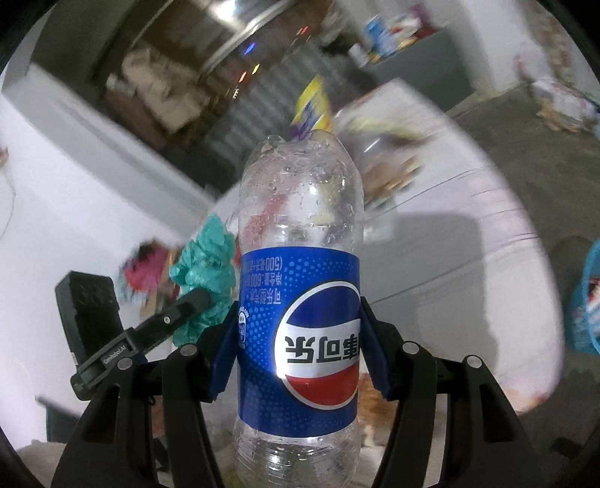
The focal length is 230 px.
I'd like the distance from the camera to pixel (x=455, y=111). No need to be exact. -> About 32 inches
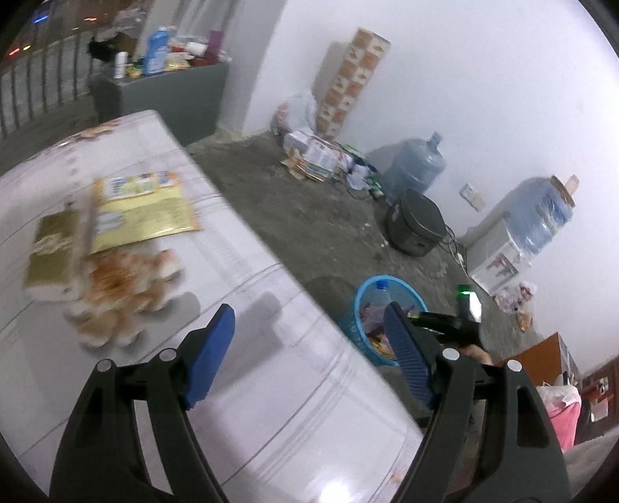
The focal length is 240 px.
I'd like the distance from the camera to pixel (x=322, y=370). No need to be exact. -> About 7 inches
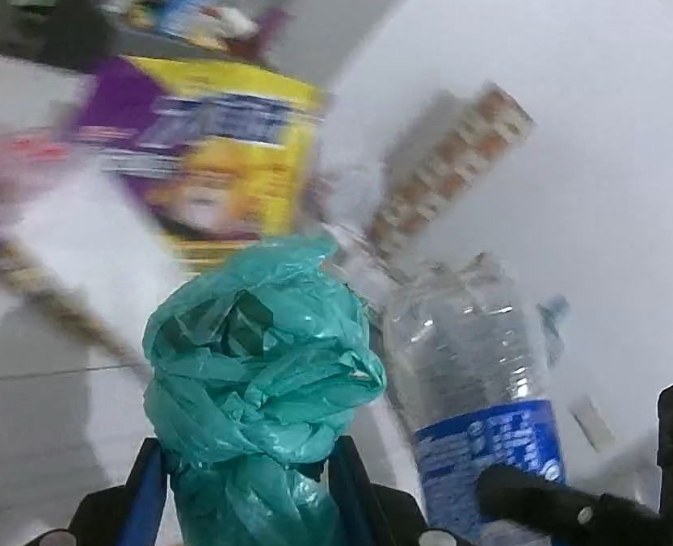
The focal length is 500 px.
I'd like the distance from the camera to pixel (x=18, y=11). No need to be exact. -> About 61 inches
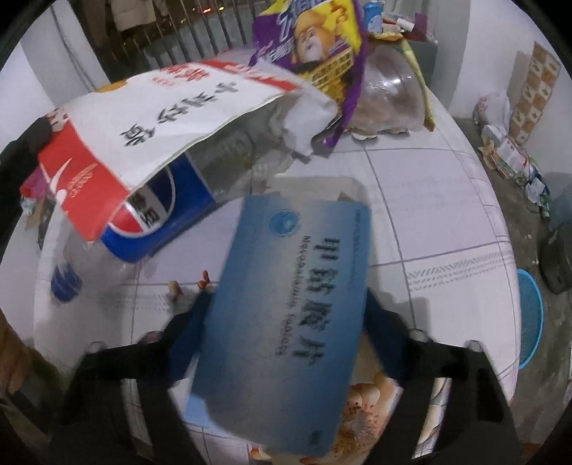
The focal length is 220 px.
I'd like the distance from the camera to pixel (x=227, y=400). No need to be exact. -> About 3 inches
